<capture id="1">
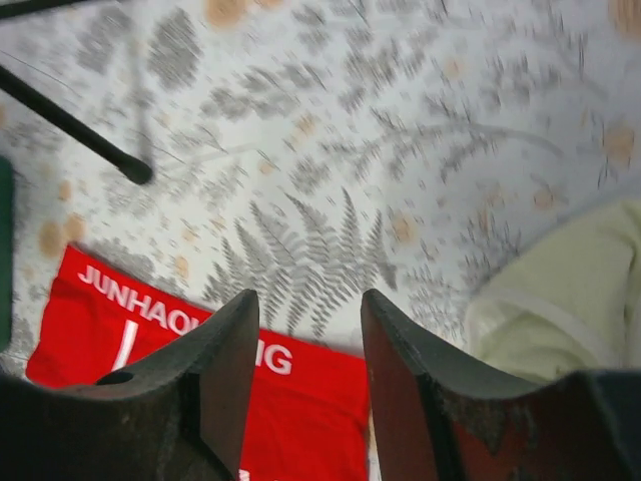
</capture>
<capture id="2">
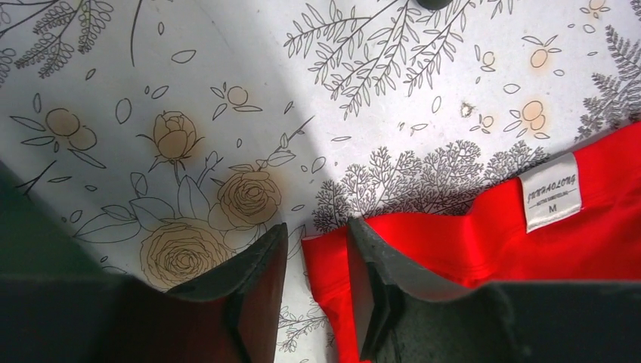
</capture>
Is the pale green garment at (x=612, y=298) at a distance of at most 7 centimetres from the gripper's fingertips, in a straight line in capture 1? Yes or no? No.
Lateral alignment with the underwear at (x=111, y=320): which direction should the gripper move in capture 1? Left.
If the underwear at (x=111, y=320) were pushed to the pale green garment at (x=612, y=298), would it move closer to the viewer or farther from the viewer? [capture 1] Closer.
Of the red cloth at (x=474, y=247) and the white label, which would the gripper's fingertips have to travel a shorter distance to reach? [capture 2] The red cloth.
